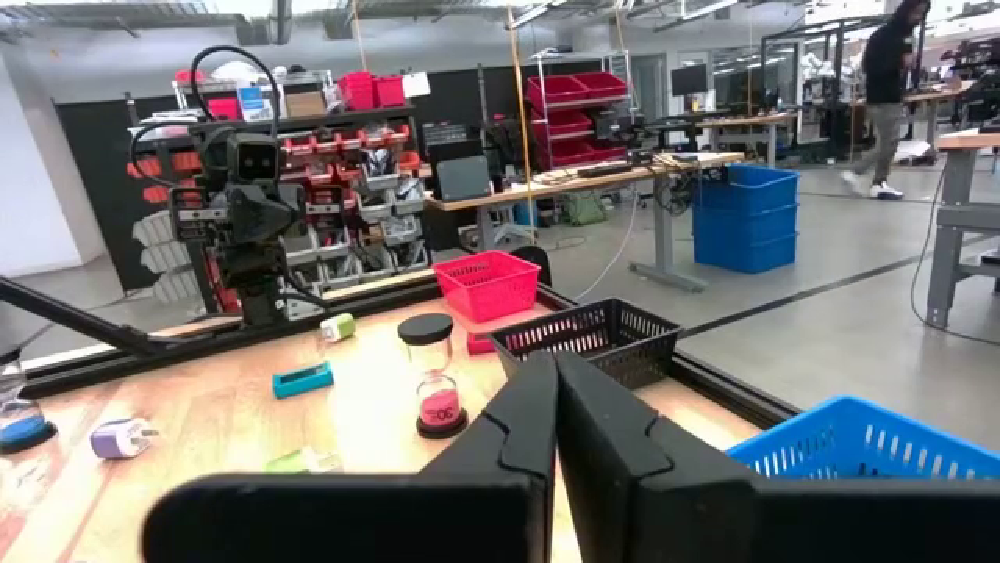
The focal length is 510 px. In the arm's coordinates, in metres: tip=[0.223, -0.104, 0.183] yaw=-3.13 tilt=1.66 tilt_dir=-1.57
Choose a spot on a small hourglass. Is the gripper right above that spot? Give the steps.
Small hourglass: pixel (425, 330)
Spot straight below the gripper: below the image
Error right in the image ≈ -0.083 m
Error up in the image ≈ 0.281 m
Image right, in the arm's axes = (cos(yaw), sin(yaw)) = (cos(-3.13), sin(-3.13)) = (-1.000, -0.012)
Image up, in the arm's axes = (-sin(yaw), cos(yaw)) = (0.012, -1.000)
Move = error right × image right + error up × image up = -0.083 × (-1.000, -0.012) + 0.281 × (0.012, -1.000) = (0.086, -0.280) m
Goal = tip + move = (0.223, -0.104) + (0.086, -0.280) = (0.309, -0.384) m
Distance to move = √(0.086² + (-0.280)²) = 0.293 m
Lined up (within 0.02 m)? 0.293 ≥ 0.02, so no
